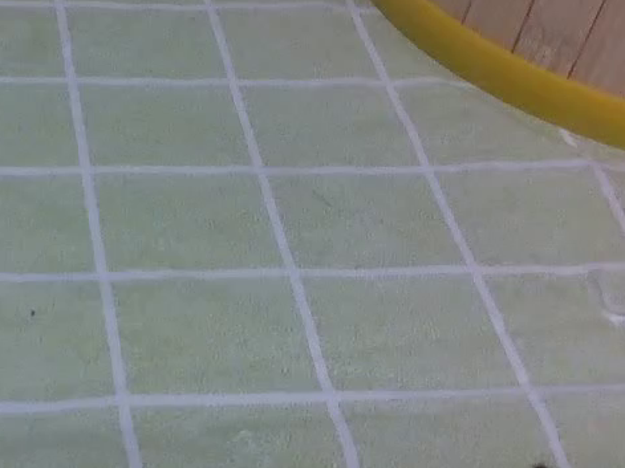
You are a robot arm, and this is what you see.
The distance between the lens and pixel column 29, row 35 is 13.8 inches.
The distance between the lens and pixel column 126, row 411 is 10.1 inches.
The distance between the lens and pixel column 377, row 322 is 11.6 inches.
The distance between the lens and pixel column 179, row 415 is 10.2 inches.
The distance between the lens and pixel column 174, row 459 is 9.8 inches.
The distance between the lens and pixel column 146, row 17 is 14.6 inches.
